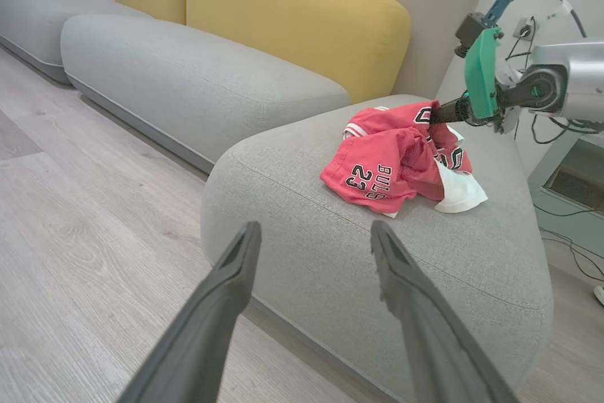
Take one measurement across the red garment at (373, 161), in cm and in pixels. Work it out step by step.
Physical span ≈ 21.0 cm
Endpoints: (320, 176), (458, 140)
Span in the image = √((458 − 320)² + (176 − 140)²) = 143 px
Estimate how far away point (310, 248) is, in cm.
38.4
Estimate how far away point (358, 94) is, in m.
1.138
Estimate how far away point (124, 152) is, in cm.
93.7
